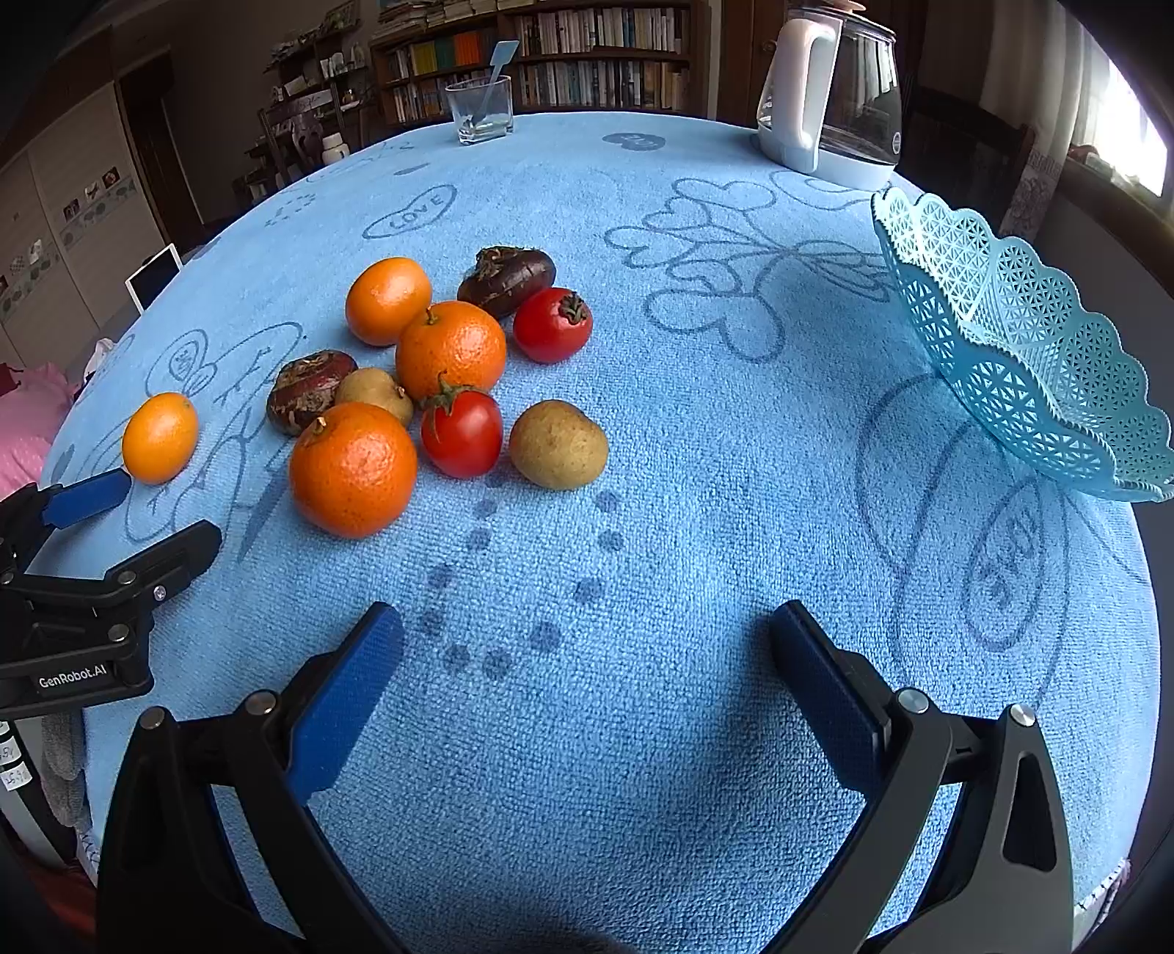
What's the minimum gripper opening that fits around the kiwi in inches? Answer in JSON. -> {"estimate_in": 1.1}
Which is nearer to us in this shot, the blue towel or the kiwi? Answer in JSON. -> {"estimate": "blue towel"}
The tomato is how far from the camera in inches? Answer in JSON. -> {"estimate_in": 4.9}
